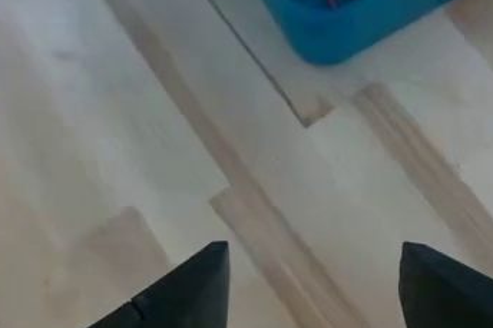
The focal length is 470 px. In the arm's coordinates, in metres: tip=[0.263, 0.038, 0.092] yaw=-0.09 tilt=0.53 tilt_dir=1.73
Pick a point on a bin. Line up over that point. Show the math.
Bin: pixel (316, 37)
Where the gripper would land: (334, 266)
Error right in the picture: about -0.005 m
Error up in the picture: about 0.089 m
Picture right, in the arm's axes = (cos(yaw), sin(yaw)) = (cos(-0.09), sin(-0.09)) = (0.996, -0.090)
Picture up, in the arm's axes = (-sin(yaw), cos(yaw)) = (0.090, 0.996)
Move = error right * picture right + error up * picture up = -0.005 * (0.996, -0.090) + 0.089 * (0.090, 0.996) = (0.003, 0.089) m
New position = tip + move = (0.263, 0.038) + (0.003, 0.089) = (0.266, 0.127) m
Distance to move = sqrt(0.003^2 + 0.089^2) = 0.089 m
Lined up already (within 0.02 m)? 0.089 >= 0.02, so no
